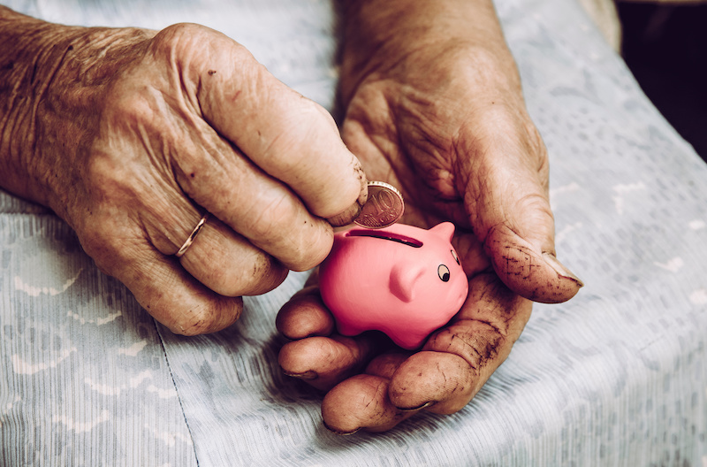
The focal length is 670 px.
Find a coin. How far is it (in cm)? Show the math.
Location: (381, 206)
Edges: (366, 226), (394, 187)
Size in pixels = sqrt((394 - 366)**2 + (226 - 187)**2) = 48 px
Real size ~ 1.8 cm
Distance from the camera = focal length * real size / size in pixels = 670 * 1.8 / 48 = 25.1 cm
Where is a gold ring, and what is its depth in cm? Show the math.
Location: (192, 236)
Edges: (178, 256), (208, 213)
Size in pixels = sqrt((208 - 178)**2 + (256 - 213)**2) = 52 px
Real size ~ 1.8 cm
Distance from the camera = focal length * real size / size in pixels = 670 * 1.8 / 52 = 23.2 cm
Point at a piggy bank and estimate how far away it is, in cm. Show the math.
Location: (393, 280)
Edges: (321, 284), (466, 279)
Size in pixels = sqrt((466 - 321)**2 + (284 - 279)**2) = 145 px
Real size ~ 5.2 cm
Distance from the camera = focal length * real size / size in pixels = 670 * 5.2 / 145 = 24.0 cm
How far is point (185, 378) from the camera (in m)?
0.24
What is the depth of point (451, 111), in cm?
29.2
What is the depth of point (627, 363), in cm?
28.1
